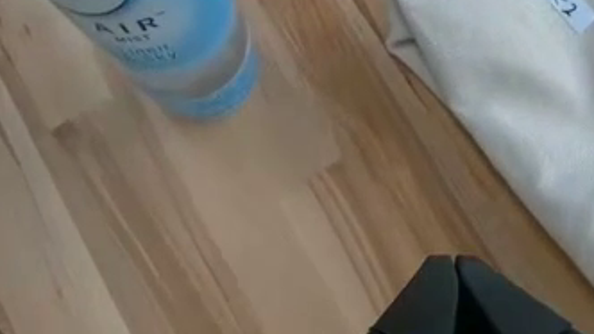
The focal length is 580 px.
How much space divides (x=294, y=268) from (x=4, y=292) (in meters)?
0.14

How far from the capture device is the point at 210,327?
0.917 ft

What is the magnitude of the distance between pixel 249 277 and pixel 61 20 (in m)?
0.17

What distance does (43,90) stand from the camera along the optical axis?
321 mm

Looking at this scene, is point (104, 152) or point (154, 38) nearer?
point (154, 38)

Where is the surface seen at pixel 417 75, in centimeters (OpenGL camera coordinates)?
(6.2, 4.7, -29.2)

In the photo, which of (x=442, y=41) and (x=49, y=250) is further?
(x=49, y=250)

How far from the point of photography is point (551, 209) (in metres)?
0.24

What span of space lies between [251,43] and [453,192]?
122mm

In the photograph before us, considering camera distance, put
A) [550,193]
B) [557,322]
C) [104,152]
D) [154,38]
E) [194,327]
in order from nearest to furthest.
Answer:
[557,322] < [154,38] < [550,193] < [194,327] < [104,152]

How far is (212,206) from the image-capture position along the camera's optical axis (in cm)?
29.4

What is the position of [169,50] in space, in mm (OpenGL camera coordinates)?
(-46, 43, -228)

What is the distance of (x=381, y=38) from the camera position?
305 millimetres

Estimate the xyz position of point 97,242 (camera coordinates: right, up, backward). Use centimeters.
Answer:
(-9.3, -3.6, -29.7)

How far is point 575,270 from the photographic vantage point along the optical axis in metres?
0.26

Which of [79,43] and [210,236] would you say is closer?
[210,236]

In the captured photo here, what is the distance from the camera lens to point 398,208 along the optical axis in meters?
0.28

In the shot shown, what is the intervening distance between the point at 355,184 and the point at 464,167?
0.182 feet

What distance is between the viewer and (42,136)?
0.31m

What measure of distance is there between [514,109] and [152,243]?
0.601 ft

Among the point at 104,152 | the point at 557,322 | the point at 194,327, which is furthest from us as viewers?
the point at 104,152

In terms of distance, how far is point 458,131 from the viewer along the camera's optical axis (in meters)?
0.29

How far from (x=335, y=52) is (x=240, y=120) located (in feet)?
0.20
